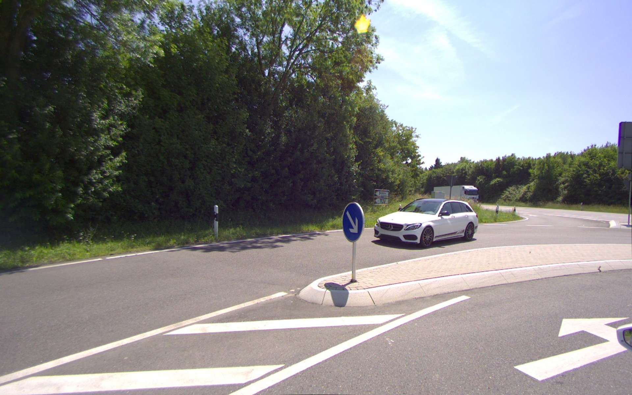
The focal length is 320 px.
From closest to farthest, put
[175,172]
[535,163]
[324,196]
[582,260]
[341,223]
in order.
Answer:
[341,223]
[582,260]
[175,172]
[324,196]
[535,163]

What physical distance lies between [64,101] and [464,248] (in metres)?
12.1

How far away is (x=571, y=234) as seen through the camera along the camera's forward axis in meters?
13.6

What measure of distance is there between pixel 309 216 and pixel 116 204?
855 centimetres

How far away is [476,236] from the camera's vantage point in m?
12.4

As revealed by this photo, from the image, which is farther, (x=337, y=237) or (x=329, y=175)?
(x=329, y=175)

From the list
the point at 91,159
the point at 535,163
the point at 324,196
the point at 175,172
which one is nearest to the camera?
the point at 91,159

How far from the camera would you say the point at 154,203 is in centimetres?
1135

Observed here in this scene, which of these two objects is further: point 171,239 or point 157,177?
point 157,177

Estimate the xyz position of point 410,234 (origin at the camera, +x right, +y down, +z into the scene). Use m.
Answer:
(2.94, 1.06, 10.33)

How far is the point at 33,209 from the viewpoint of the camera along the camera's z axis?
338 inches

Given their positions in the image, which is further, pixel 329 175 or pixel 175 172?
pixel 329 175

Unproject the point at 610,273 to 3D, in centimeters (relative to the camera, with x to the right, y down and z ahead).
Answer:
(605, 146, 671)

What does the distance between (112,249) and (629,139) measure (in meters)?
30.2

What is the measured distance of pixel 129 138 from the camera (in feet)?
35.6

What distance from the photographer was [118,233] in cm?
1030

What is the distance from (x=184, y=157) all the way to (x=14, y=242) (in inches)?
211

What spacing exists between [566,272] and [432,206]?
5982mm

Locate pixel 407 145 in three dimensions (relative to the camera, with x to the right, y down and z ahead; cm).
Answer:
(794, -467, 2884)

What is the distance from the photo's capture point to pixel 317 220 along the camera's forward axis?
627 inches

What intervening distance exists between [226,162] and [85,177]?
5385 mm

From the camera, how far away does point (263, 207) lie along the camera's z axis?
15542 millimetres

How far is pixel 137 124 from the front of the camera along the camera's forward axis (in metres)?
10.9
